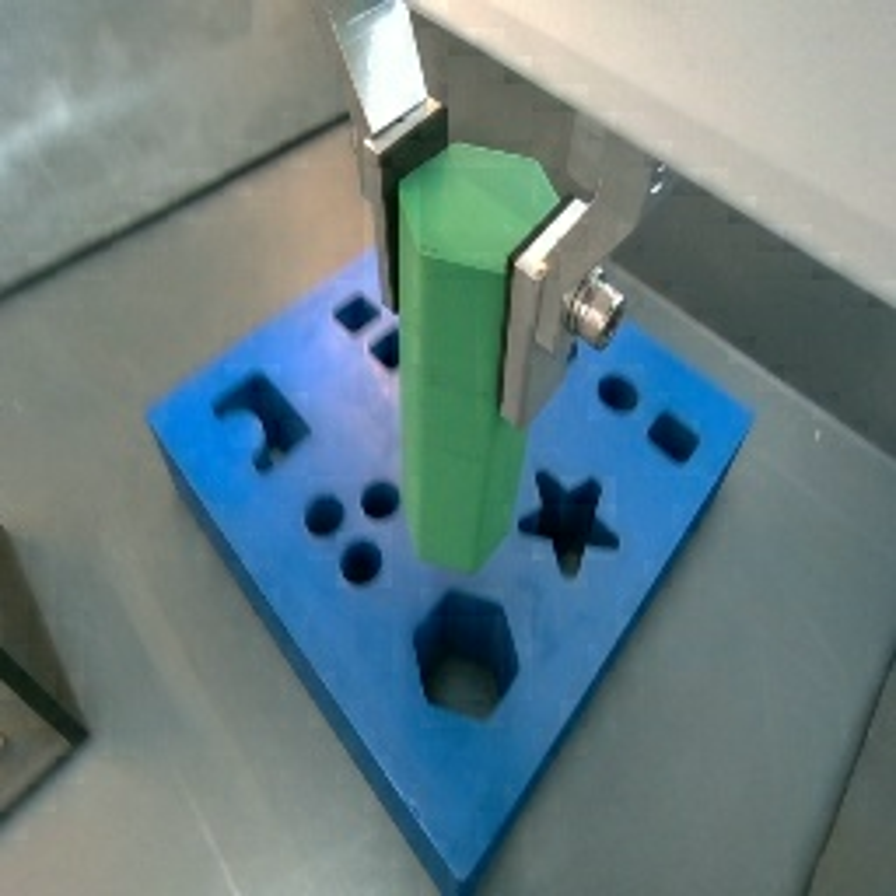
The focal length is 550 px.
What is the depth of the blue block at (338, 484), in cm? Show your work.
Real size: about 23.8 cm
Edges: (179, 387), (611, 653)
Size in pixels = sqrt((611 - 179)^2 + (653 - 387)^2) = 507 px
Depth = focal length * real size / size in pixels = 550 * 23.8 / 507 = 25.8 cm
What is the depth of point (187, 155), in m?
0.478
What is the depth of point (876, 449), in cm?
34.4
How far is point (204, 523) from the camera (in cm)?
28.5
